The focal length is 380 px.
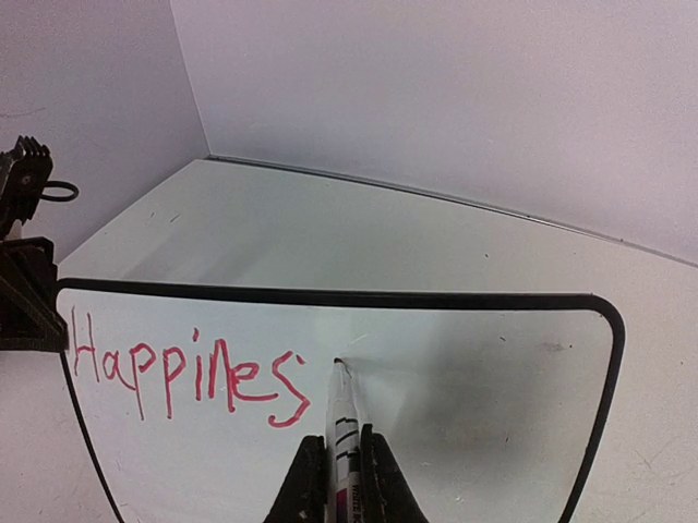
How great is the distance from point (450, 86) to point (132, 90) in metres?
0.585

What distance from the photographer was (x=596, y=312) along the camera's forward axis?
120 millimetres

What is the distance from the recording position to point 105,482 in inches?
7.93

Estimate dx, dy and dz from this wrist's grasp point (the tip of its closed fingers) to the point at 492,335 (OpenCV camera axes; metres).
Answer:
(0.054, -0.024, 0.036)

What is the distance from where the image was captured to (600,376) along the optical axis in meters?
0.122

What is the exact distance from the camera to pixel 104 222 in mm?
642

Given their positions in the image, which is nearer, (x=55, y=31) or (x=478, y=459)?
(x=478, y=459)

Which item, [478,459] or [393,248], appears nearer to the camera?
[478,459]

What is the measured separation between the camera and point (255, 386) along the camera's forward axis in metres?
0.156

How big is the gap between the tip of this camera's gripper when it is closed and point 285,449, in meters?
0.077

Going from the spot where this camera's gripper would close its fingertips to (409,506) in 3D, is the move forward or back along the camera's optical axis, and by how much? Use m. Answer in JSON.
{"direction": "back", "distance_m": 0.033}

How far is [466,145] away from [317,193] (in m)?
0.243

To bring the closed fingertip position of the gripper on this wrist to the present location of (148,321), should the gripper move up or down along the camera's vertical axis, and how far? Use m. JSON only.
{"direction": "up", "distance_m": 0.022}

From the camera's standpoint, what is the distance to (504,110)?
1.474 feet

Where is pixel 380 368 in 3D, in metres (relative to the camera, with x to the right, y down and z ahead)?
(0.015, 0.041, 0.142)

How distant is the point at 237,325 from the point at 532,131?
0.467 metres

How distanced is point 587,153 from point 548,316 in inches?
16.62

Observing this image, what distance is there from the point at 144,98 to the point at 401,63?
50.8cm

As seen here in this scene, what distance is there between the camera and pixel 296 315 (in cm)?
14.6

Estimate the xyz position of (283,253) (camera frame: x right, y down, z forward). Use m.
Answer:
(-0.076, -0.012, 0.489)

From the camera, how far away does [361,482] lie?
0.227 feet

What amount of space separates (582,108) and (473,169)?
19.0cm

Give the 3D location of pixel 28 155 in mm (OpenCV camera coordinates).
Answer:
(-192, -66, 169)

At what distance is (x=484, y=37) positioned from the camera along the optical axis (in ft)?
1.308

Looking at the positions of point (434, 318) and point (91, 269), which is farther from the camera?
point (91, 269)

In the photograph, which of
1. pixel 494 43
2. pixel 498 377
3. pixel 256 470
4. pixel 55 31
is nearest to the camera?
pixel 498 377

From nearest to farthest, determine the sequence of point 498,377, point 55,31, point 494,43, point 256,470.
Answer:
point 498,377
point 256,470
point 494,43
point 55,31
